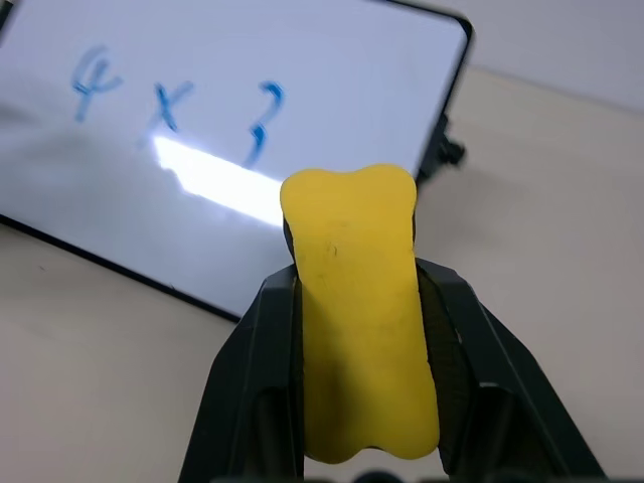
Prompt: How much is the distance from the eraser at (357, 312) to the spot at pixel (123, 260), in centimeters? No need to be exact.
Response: ~17 cm

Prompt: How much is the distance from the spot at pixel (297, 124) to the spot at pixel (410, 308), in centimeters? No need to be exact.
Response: ~16 cm

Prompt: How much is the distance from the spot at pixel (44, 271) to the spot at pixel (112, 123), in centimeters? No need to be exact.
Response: ~9 cm

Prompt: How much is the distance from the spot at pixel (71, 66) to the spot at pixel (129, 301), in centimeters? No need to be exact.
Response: ~15 cm

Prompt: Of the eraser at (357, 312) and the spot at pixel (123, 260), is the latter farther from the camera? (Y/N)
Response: Y

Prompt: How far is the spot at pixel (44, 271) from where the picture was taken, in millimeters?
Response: ~214 mm

